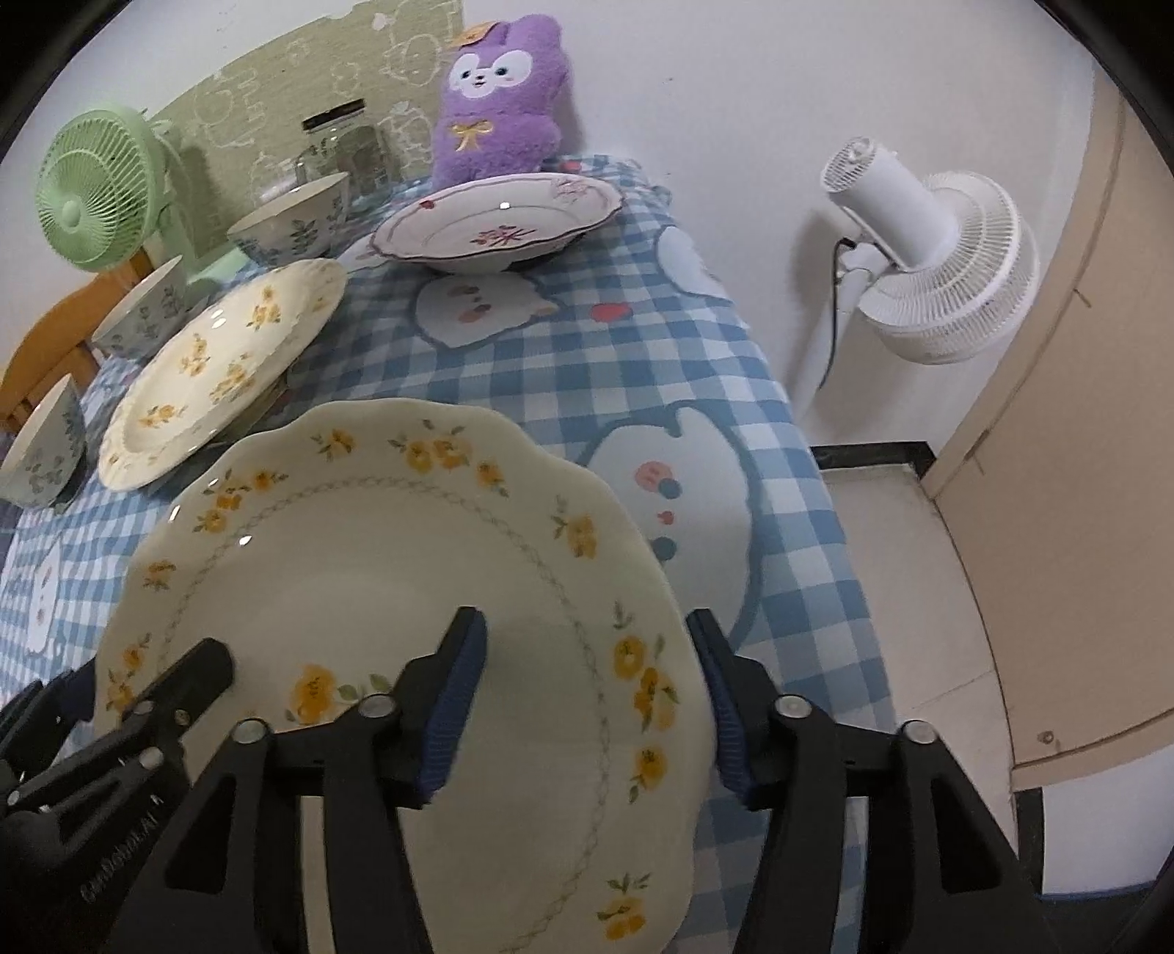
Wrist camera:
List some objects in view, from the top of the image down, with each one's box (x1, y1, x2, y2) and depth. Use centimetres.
white plate: [371, 172, 622, 274], 29.6 cm
floral bowl: [227, 172, 349, 268], 25.9 cm

